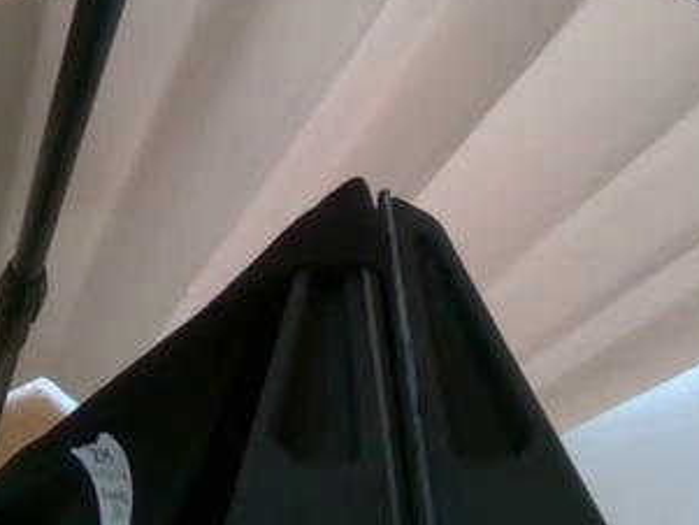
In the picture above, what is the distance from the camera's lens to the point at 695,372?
1093 millimetres

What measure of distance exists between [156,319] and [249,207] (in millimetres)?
288

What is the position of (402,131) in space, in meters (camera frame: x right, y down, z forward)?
(0.052, -0.130, 0.747)

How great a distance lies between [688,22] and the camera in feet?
2.038

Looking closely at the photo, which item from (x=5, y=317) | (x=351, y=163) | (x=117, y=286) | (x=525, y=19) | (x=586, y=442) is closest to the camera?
(x=5, y=317)

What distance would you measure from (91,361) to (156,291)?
0.274 metres

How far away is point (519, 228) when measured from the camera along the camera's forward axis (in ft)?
2.814

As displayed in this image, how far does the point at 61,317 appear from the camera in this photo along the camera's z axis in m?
1.114

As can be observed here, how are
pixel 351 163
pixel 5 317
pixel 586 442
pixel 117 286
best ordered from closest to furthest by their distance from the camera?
pixel 5 317
pixel 351 163
pixel 117 286
pixel 586 442

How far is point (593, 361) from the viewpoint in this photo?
1092 millimetres

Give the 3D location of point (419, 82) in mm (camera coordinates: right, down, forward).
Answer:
(64, -168, 702)

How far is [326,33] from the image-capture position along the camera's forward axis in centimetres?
64.4

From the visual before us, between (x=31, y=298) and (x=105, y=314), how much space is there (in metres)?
0.591

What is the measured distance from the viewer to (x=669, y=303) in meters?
0.970

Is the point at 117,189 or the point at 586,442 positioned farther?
the point at 586,442

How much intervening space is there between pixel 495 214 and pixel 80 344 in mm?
689

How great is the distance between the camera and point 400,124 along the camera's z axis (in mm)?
741

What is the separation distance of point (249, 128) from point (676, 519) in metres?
0.834

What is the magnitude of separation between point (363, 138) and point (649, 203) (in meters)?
0.314

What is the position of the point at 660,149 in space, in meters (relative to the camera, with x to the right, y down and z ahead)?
(0.304, -0.110, 0.745)

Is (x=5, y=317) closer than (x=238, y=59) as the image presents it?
Yes

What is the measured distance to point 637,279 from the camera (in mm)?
931
